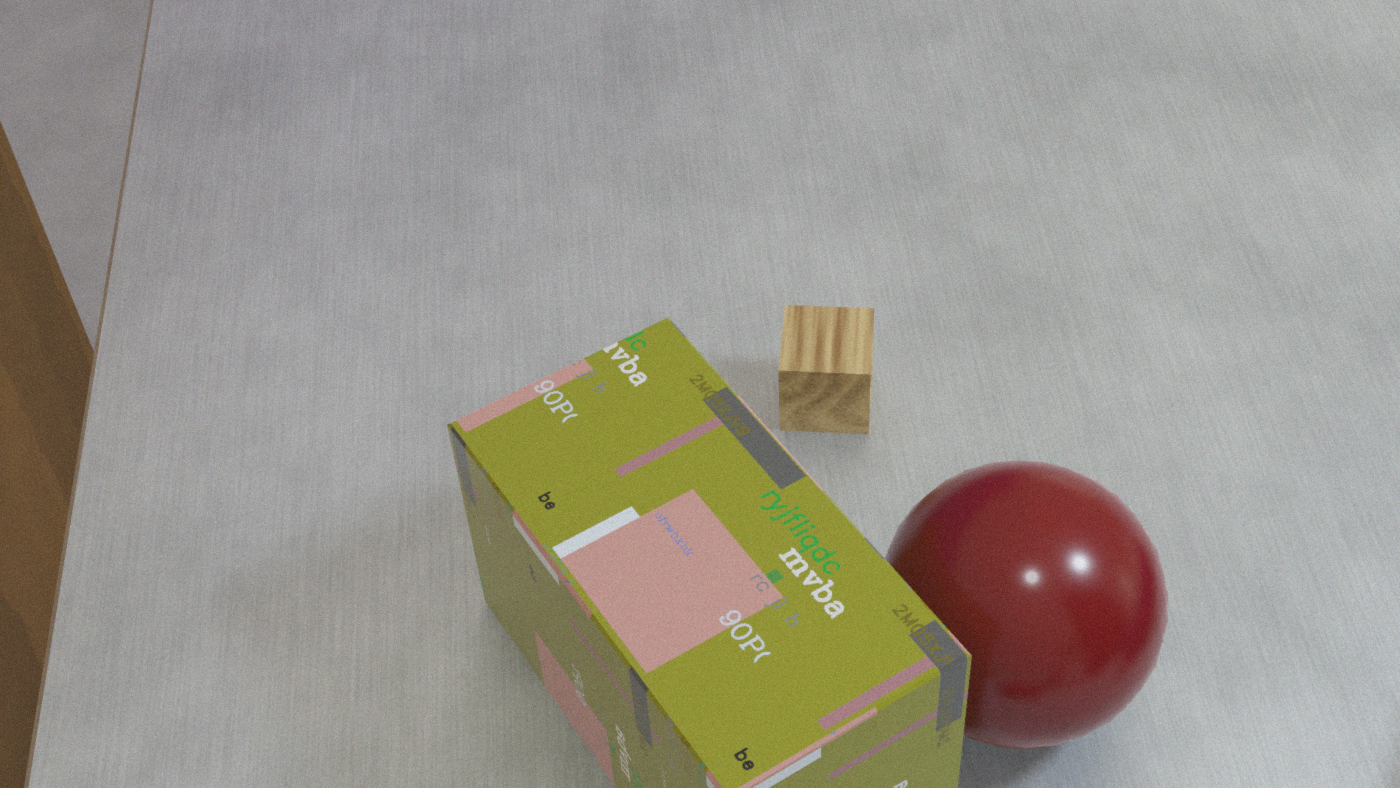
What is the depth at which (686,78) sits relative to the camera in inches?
26.87

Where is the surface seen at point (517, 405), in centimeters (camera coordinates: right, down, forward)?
(-4.5, 0.3, 48.2)

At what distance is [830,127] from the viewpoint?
66.2 centimetres

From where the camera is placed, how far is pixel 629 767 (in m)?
0.471

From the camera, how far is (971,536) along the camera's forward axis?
458 millimetres

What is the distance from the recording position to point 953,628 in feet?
1.494

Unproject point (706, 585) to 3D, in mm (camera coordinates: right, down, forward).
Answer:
(1, 44, 443)

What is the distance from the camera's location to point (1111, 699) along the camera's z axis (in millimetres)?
461

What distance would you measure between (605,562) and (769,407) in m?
0.141

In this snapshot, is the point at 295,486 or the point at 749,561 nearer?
the point at 749,561

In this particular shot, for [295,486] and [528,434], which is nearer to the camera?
[528,434]

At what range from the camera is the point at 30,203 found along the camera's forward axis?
4.445ft

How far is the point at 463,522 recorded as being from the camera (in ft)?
1.820

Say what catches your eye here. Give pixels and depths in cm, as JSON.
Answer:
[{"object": "block", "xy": [826, 369], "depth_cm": 55.2}]

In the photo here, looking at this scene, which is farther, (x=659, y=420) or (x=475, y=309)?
(x=475, y=309)

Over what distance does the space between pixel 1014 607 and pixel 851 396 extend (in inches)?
4.82

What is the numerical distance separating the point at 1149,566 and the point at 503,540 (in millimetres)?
157

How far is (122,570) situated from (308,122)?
194mm
